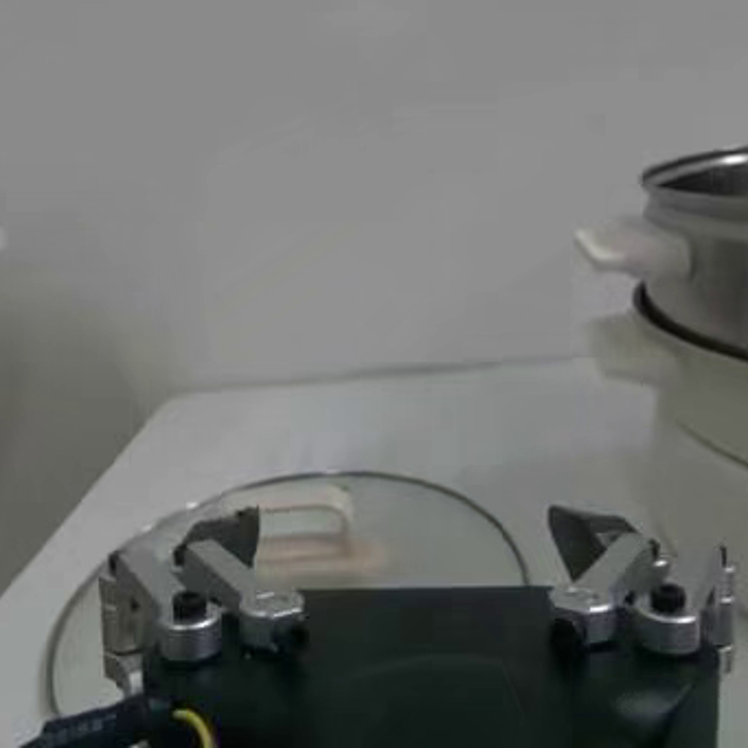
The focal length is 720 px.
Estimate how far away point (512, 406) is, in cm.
66.0
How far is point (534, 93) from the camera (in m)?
0.672
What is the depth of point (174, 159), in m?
0.712
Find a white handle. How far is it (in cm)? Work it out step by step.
Location: (637, 251)
Endpoints: (580, 248), (689, 248)
Apparent span = 689 − 580 = 109 px
True span ≈ 5.3 cm
Distance = focal length × true span ÷ apparent span = 720 × 5.3 ÷ 109 = 35.0 cm
